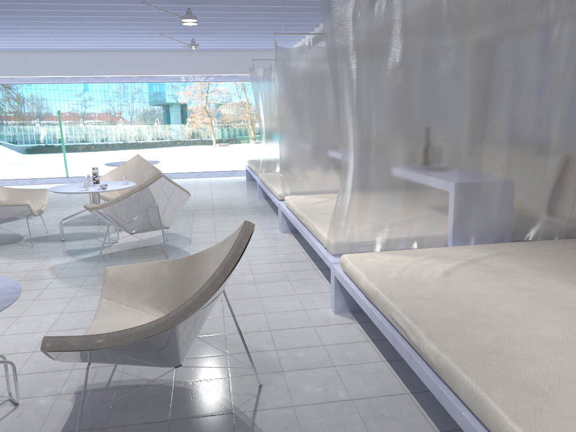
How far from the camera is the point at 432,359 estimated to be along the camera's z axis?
169cm

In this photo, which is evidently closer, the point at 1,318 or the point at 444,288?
the point at 444,288

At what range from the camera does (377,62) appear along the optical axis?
2844 millimetres

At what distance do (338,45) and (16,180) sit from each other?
28.4 feet

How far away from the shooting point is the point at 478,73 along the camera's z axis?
296cm

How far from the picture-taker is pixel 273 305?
319 centimetres

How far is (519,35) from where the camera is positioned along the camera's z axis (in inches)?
116

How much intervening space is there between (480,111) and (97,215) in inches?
123

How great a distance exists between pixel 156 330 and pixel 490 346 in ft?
3.72

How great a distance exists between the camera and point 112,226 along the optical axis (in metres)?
5.64

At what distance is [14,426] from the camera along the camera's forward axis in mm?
1976

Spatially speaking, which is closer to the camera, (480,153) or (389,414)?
(389,414)

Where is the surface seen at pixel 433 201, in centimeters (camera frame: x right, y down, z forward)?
(90, -9, 307)

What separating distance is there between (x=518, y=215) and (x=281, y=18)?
4.58 m

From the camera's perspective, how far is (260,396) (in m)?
2.15

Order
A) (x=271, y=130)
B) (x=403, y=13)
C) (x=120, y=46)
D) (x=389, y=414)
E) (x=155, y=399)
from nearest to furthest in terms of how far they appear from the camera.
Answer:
(x=389, y=414) < (x=155, y=399) < (x=403, y=13) < (x=271, y=130) < (x=120, y=46)

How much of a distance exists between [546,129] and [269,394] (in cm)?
234

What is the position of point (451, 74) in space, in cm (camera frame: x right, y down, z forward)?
(95, -82, 289)

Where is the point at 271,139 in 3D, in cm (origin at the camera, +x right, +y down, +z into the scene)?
(-23, -111, 724)

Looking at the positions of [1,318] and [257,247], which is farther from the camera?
[257,247]

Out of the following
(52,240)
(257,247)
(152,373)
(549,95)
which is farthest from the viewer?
(52,240)

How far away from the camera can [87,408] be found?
2.09 m

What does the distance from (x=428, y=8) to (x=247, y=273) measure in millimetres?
2215
